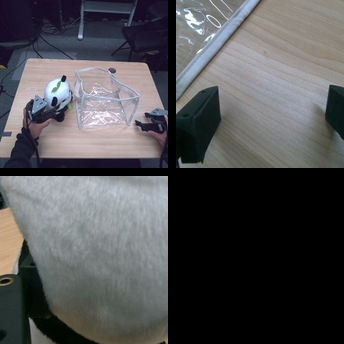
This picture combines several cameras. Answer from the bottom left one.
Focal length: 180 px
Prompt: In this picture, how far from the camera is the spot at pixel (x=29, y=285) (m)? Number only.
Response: 0.080

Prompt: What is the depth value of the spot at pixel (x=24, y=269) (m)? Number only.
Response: 0.077

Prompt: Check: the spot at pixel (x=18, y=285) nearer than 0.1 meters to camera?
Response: yep

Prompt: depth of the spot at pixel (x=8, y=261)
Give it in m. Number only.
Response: 0.290

